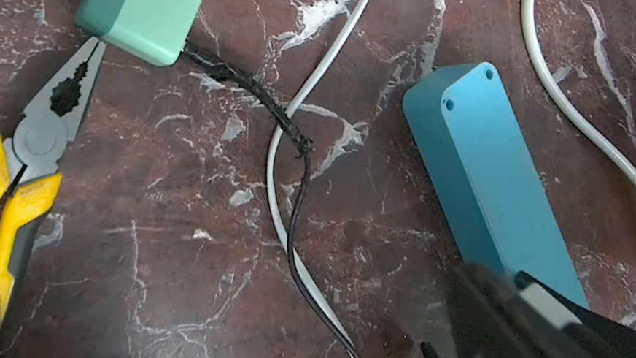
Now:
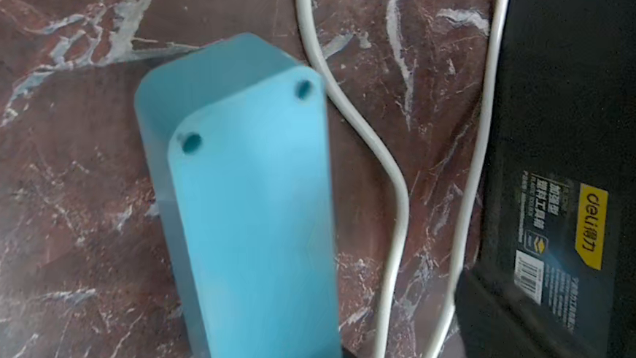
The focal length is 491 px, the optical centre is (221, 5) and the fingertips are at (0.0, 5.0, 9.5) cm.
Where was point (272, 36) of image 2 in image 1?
[512, 66]
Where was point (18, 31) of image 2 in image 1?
[377, 61]
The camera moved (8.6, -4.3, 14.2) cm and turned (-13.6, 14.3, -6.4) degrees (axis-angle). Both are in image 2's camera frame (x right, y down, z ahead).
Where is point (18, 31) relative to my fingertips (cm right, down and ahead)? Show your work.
In image 1: (377, 61)
Lens distortion: small
Without the rotation = (377, 61) rotated by (13.6, -14.3, 6.4) degrees = (249, -47)
Disparity in x = 249 - 18 = 231 px
Pixels from centre = 249 - 221 = 28 px
Depth = (focal length * move right - pixels from centre * move ahead) / disparity = (491 * 8.6 - 28 * 14.2) / 231 = (4222.6 - 397.6) / 231 = 3825 / 231 = 16.6 cm
Right of the camera = (x - centre x) * depth / focal length = (18 - 221) * 16.6 / 491 = -6.9 cm
Down from the camera = (y - centre y) * depth / focal length = (31 - 5) * 16.6 / 491 = 0.9 cm
From the fingertips = (right, down, depth) - fingertips = (-6.9, 0.9, 16.6) - (0.0, 5.0, 9.5) = (-6.9, -4.1, 7.1) cm
If I closed now, would that point be between the fingertips? no
